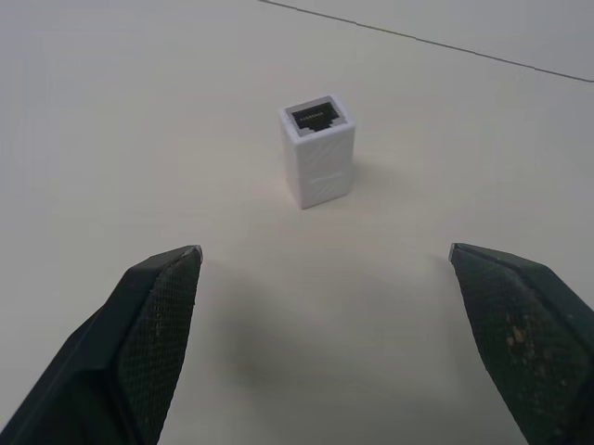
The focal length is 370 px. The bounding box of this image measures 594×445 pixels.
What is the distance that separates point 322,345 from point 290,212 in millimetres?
48

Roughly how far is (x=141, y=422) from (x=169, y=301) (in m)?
0.023

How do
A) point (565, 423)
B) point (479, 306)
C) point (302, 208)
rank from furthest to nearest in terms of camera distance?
point (302, 208), point (479, 306), point (565, 423)

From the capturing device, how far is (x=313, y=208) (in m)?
0.127

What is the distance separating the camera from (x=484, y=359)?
8.2 centimetres

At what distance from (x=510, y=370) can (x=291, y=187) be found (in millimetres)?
81

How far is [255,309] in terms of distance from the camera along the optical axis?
104 mm

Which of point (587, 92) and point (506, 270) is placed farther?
point (587, 92)

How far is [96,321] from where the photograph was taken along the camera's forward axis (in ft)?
0.202

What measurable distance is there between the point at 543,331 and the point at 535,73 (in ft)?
0.466

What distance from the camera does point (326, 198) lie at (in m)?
0.125

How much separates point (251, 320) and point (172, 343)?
27 millimetres

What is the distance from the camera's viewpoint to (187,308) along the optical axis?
89 millimetres

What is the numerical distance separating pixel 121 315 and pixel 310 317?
0.054m

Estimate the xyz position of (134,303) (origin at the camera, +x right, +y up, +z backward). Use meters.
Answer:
(-0.029, -0.014, -0.064)

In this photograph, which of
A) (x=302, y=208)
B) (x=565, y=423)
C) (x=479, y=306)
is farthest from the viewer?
(x=302, y=208)

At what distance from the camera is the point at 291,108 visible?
10.6cm

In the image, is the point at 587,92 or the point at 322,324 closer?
the point at 322,324

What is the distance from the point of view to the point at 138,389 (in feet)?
0.202

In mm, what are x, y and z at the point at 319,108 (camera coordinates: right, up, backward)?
(7, 34, -107)

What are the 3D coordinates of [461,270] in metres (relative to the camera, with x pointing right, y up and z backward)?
(0.043, -0.012, -0.094)

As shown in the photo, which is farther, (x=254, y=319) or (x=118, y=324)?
(x=254, y=319)

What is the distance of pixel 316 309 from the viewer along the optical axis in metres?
0.105
